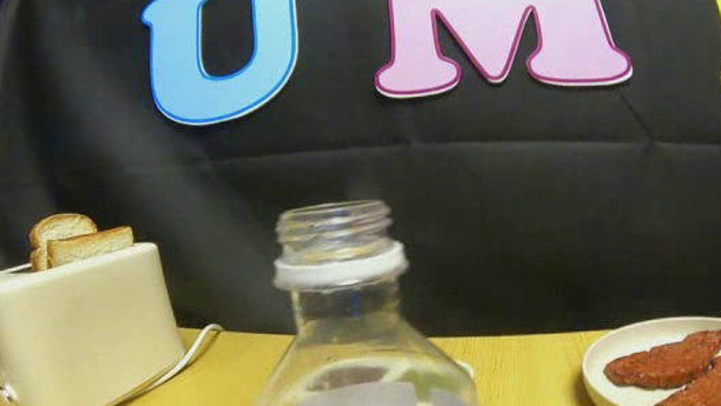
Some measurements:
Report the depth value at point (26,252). I'd say 82.2 cm.
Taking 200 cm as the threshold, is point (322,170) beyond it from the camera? nope
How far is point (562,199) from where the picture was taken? It's roughly 51.9 cm from the lens.
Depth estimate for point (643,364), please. The depth is 25.2 cm.
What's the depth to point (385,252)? Roughly 10.4 cm.
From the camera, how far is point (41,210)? 80.4 cm, roughly.
